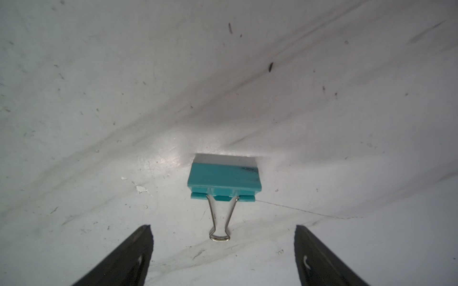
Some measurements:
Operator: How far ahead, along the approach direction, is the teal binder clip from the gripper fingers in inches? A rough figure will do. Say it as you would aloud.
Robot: one inch
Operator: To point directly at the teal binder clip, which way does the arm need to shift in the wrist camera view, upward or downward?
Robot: up
